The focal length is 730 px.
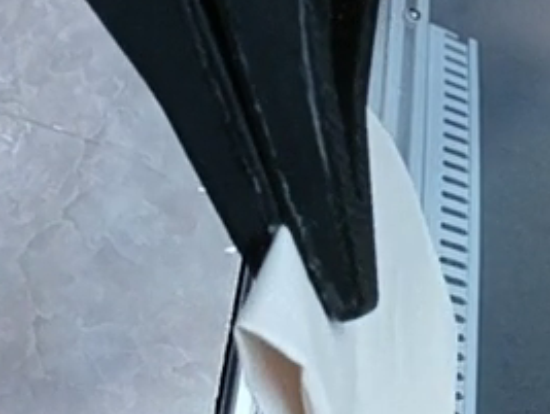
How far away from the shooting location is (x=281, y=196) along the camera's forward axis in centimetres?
8.4

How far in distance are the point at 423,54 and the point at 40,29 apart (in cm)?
24.4

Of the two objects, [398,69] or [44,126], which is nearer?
[44,126]

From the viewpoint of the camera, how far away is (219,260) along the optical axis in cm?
35.5

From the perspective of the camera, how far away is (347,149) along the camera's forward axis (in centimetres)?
8.7

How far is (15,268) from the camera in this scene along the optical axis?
0.318m

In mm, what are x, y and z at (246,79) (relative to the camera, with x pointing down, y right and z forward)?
(-14, -3, 80)

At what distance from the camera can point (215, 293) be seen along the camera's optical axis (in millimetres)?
346

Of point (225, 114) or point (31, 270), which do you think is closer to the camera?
point (225, 114)

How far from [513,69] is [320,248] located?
0.454 m

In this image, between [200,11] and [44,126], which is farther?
[44,126]

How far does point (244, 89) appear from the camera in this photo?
82 millimetres

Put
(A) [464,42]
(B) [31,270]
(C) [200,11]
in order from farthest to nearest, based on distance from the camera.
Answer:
(A) [464,42], (B) [31,270], (C) [200,11]

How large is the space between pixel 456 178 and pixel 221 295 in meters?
0.168

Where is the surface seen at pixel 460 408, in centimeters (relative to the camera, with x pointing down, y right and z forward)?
(10.6, 9.4, 36.1)

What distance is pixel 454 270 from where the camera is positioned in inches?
15.70

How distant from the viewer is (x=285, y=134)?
0.265ft

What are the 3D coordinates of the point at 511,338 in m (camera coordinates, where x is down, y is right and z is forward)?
(0.076, 0.131, 0.391)

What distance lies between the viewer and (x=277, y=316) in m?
0.081

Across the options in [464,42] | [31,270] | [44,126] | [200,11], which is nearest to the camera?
[200,11]

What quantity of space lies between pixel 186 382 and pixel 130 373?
0.083ft

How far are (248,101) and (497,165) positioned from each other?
1.283 feet

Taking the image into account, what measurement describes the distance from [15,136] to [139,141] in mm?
64
